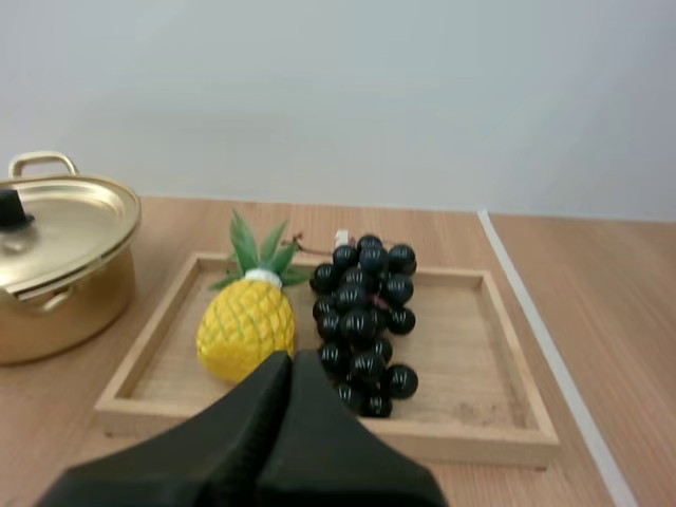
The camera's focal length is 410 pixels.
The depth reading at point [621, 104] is 41.3 centimetres.
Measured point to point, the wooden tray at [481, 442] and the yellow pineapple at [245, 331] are 14.4 centimetres apart.
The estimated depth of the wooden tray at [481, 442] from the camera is 22.3 centimetres.
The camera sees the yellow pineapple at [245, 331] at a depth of 23.2 centimetres.
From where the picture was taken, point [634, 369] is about 29.7 centimetres away.
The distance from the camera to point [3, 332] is 25.3 centimetres.
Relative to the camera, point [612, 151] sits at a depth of 44.1 centimetres.
